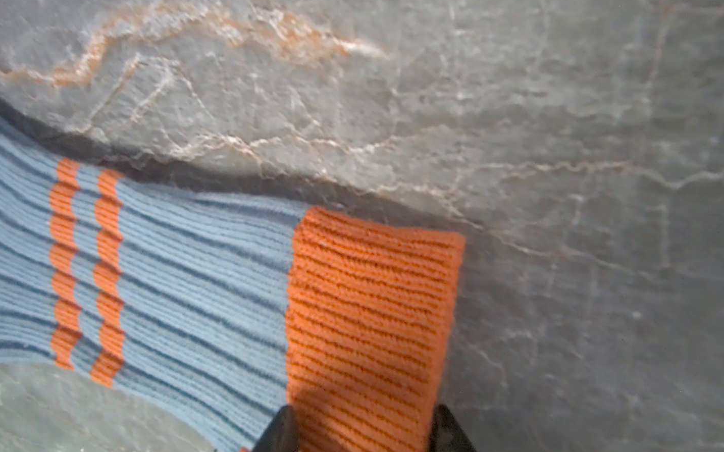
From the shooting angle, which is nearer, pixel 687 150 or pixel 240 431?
pixel 687 150

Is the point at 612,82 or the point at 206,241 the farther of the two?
the point at 206,241

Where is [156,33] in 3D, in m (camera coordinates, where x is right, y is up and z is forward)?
(-0.063, 0.054, 0.105)

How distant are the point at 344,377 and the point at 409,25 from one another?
0.081m

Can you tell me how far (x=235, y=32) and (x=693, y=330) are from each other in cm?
13.0

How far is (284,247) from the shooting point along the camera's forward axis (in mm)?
97

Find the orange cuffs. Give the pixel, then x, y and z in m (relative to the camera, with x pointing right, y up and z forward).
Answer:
[371, 307], at (0.002, -0.018, 0.083)

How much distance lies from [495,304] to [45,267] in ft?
0.528

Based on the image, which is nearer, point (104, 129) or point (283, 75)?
point (283, 75)

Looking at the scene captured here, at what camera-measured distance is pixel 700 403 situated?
0.247 feet

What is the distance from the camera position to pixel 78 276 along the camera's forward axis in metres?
0.125

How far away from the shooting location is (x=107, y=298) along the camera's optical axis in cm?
12.2

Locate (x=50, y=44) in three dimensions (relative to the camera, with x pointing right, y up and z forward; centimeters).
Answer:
(-10.9, 5.9, 11.9)

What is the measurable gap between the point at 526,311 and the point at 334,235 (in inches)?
1.98

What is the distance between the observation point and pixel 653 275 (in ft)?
0.244

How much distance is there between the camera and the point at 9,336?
0.455 feet

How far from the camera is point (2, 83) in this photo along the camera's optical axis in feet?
0.428

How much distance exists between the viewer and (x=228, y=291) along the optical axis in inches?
4.16
